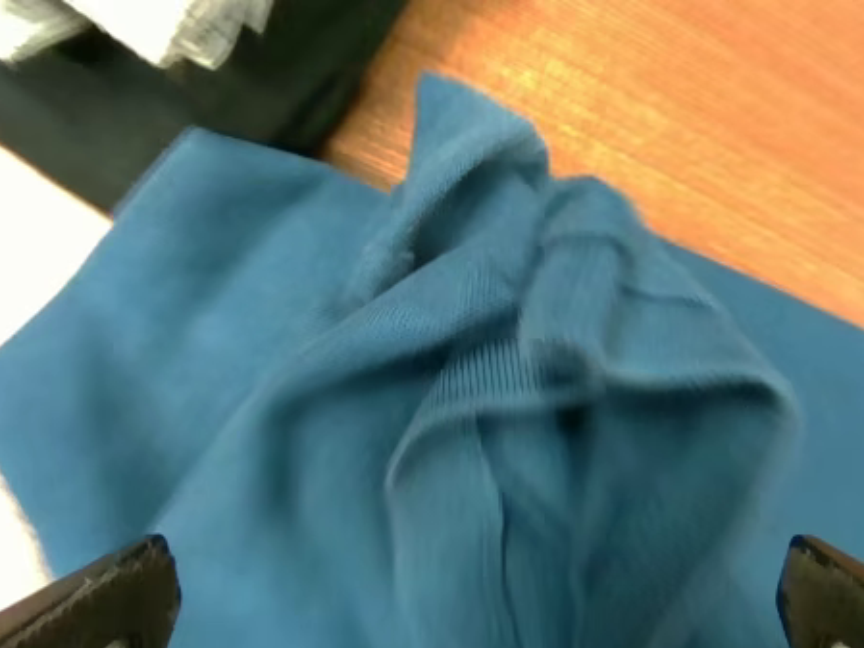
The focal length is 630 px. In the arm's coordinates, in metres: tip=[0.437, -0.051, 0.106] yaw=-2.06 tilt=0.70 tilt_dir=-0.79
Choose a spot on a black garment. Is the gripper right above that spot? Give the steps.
Black garment: at (83, 108)
Spot straight below the gripper: (396, 518)
Gap right in the picture ≈ -0.097 m
Gap up in the picture ≈ 0.116 m
Picture right, in the arm's axes = (cos(yaw), sin(yaw)) = (cos(-2.06), sin(-2.06)) = (-0.470, -0.883)
Picture up, in the arm's axes = (-sin(yaw), cos(yaw)) = (0.883, -0.470)
Move = gap right × picture right + gap up × picture up = -0.097 × (-0.470, -0.883) + 0.116 × (0.883, -0.470) = (0.148, 0.031) m
Target = tip + move = (0.437, -0.051) + (0.148, 0.031) = (0.585, -0.020) m
Distance to move = √(0.148² + 0.031²) = 0.151 m
Lined up (within 0.02 m)? 0.151 ≥ 0.02, so no
